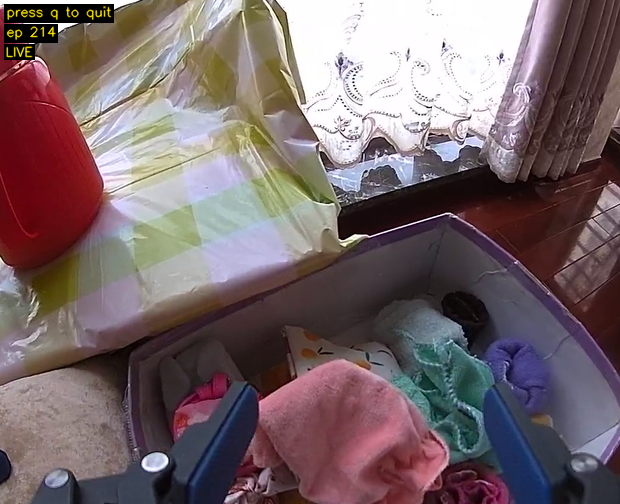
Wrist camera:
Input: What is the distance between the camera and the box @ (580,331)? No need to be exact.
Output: 225 millimetres.
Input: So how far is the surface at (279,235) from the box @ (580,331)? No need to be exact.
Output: About 239 millimetres apart.
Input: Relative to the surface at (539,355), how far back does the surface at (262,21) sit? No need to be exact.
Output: I'd say 75 millimetres.
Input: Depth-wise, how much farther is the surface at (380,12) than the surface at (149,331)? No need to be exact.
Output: The surface at (380,12) sits 536 millimetres further back.
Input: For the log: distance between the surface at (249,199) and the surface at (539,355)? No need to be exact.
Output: Estimated: 278 millimetres.
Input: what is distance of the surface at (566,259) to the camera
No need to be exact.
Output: Somewhere near 1044 millimetres.
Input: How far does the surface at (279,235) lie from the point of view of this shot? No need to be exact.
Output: Looks like 273 millimetres.
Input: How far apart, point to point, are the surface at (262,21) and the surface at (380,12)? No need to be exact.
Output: About 589 millimetres apart.
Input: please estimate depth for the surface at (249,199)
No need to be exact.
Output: About 304 millimetres.
